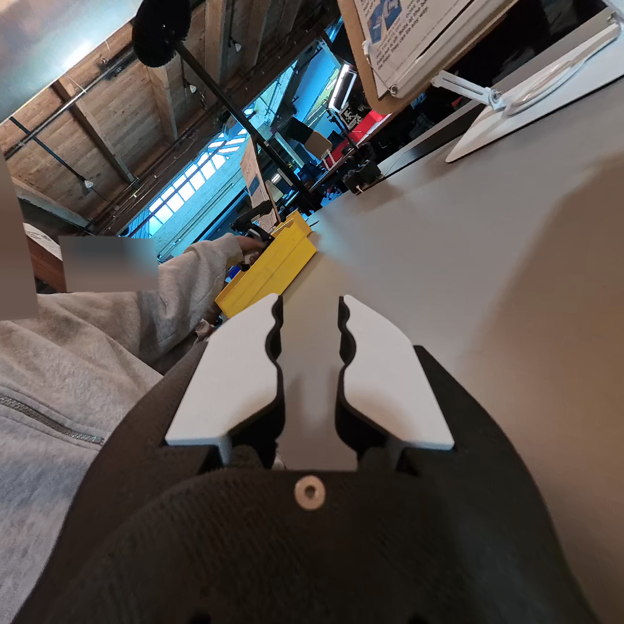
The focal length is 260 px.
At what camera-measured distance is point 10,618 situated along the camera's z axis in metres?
0.154

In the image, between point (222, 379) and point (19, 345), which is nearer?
point (222, 379)

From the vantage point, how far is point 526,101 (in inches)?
13.70

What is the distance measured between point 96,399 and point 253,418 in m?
0.323

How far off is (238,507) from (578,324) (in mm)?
185

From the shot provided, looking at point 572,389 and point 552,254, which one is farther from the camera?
point 552,254

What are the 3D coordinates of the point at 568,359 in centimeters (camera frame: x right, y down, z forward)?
(13.2, 2.4, 13.4)

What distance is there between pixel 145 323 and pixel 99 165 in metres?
5.764

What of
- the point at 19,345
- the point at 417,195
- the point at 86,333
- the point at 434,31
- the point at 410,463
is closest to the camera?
the point at 410,463

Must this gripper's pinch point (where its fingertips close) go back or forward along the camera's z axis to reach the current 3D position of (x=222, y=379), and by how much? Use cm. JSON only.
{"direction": "back", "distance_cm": 6.6}

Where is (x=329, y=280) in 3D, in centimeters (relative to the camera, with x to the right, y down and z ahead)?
(3.2, -5.7, 47.8)

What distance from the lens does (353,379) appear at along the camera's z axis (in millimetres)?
81

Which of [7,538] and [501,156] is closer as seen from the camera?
[7,538]

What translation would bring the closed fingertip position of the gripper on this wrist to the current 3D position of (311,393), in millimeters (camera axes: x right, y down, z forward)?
(0, 95, 138)

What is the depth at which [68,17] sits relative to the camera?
169.9 centimetres

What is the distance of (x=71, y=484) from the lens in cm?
21.9

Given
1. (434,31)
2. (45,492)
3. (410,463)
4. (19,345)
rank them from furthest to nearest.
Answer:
1. (434,31)
2. (19,345)
3. (45,492)
4. (410,463)

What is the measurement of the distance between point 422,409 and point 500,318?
0.480 feet

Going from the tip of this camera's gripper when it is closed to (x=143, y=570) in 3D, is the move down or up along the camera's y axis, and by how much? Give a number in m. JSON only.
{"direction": "down", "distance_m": 0.047}

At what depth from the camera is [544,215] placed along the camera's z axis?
21.0cm

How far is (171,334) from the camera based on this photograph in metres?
0.596

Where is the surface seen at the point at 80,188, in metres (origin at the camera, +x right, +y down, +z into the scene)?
(-4.017, -2.145, 4.542)

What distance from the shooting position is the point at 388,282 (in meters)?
0.320

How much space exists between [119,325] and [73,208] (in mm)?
6127

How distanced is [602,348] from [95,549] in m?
0.198

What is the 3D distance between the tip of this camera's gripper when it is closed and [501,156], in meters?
0.345

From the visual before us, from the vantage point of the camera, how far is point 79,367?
306 millimetres
